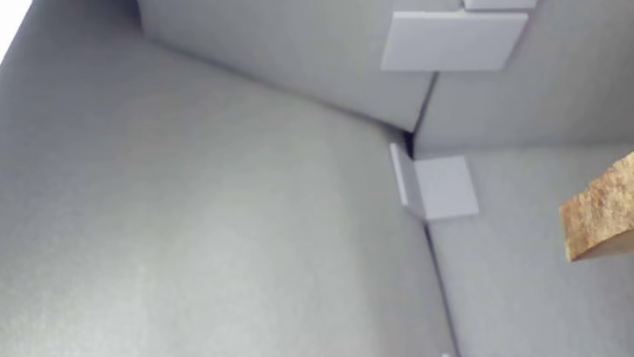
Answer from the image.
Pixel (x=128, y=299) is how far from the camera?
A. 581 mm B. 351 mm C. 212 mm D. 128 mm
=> B
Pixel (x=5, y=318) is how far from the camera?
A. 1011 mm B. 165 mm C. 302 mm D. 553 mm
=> C
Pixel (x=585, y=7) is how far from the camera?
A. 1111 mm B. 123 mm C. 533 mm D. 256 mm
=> C
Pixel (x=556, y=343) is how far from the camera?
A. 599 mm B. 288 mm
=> A
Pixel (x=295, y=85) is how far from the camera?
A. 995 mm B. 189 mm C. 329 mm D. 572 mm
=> D
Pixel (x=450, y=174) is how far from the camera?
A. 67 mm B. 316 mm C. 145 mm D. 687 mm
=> D
